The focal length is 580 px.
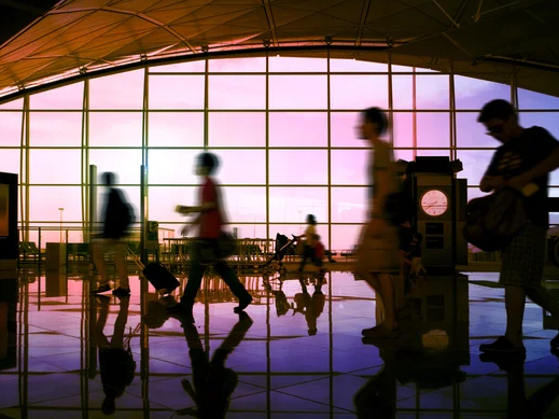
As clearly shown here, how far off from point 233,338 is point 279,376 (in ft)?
4.29

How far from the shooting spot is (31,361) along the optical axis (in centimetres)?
336

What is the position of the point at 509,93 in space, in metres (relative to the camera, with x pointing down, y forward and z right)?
(-5.13, 25.28, 10.17)

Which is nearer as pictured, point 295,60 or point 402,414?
point 402,414

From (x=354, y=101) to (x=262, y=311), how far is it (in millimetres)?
19088

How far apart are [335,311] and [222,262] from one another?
1327mm

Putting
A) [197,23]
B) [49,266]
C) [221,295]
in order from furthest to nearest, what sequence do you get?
[197,23] > [49,266] > [221,295]

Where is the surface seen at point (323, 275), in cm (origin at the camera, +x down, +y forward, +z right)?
(160, 1406, 108)

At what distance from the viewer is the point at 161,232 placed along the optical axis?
70.9ft

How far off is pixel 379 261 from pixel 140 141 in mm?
21463

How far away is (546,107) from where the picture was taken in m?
24.9

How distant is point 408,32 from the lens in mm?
23501

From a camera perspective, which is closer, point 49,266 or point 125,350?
point 125,350

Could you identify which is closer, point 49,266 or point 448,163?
point 448,163

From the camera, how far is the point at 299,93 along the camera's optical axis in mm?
24180

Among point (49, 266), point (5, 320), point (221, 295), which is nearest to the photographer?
point (5, 320)

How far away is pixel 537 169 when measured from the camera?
358 centimetres

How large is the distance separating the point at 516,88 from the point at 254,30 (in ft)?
38.8

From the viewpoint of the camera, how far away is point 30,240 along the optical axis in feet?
77.5

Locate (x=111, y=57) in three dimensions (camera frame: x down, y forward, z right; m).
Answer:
(-6.41, 24.54, -7.09)

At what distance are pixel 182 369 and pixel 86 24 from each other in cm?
1902

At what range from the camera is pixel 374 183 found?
422 centimetres

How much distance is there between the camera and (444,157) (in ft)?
45.3
